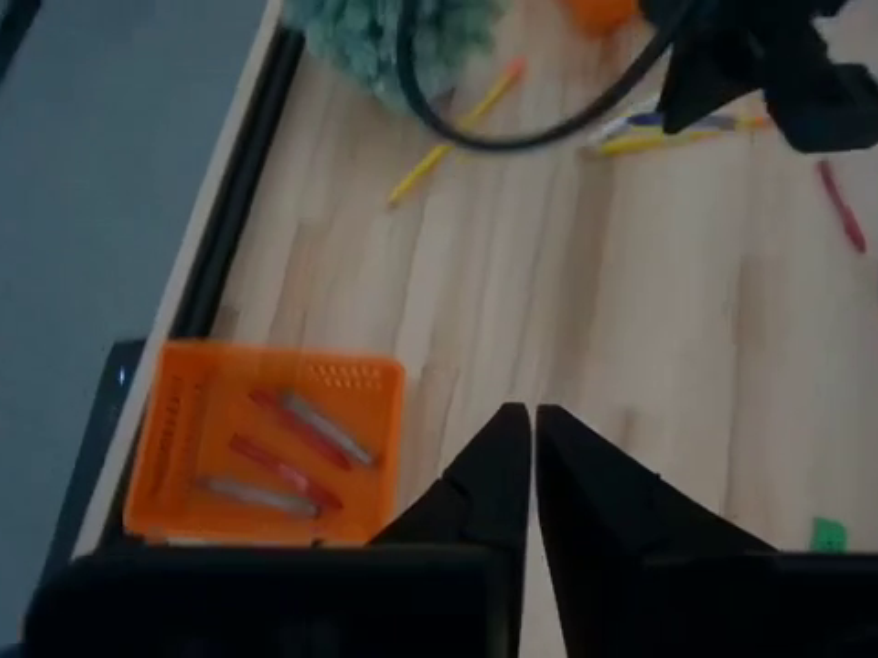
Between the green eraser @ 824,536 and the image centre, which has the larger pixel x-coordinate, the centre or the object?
the object

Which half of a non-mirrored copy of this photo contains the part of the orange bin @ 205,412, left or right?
left

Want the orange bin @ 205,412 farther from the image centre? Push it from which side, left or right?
right

